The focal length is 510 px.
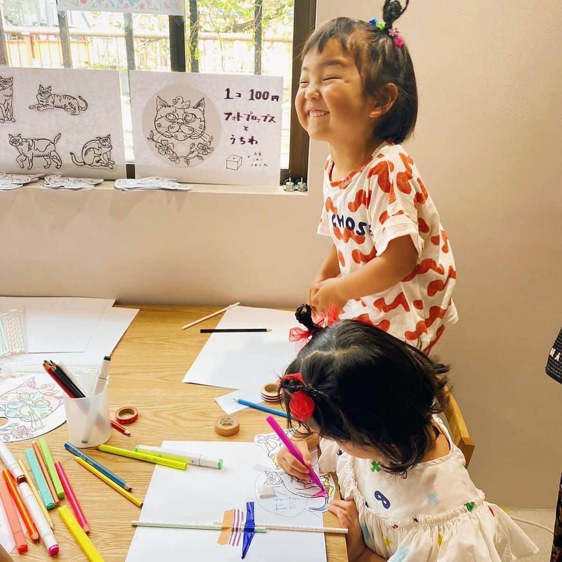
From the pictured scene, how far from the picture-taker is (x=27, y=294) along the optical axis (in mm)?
1354

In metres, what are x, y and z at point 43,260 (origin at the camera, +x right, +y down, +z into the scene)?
(-0.62, -0.05, 1.31)

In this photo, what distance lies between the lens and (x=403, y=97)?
882 millimetres

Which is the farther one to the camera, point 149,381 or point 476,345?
point 476,345

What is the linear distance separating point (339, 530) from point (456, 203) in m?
0.87

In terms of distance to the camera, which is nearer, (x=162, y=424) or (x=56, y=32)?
(x=162, y=424)

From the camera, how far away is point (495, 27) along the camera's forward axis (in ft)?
3.70

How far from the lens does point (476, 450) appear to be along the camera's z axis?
156 cm

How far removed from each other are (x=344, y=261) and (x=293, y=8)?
66 cm

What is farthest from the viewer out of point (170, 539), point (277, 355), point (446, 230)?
point (446, 230)

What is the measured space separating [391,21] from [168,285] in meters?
0.82

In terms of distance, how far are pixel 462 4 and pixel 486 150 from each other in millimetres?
328

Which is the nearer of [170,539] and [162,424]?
[170,539]

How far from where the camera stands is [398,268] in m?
0.86

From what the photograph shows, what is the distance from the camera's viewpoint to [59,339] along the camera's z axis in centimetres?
113

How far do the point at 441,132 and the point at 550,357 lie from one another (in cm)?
60

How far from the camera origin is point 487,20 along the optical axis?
44.1 inches

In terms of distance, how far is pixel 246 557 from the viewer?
2.09ft

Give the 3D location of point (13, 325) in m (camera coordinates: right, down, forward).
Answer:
(-0.62, 0.10, 1.17)

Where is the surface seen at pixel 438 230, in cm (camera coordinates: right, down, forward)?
(29, -9, 93)

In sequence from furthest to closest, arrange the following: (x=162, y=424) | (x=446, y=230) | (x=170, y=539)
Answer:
(x=446, y=230)
(x=162, y=424)
(x=170, y=539)

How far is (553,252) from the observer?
1316 mm

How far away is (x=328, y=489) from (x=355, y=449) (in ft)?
0.34
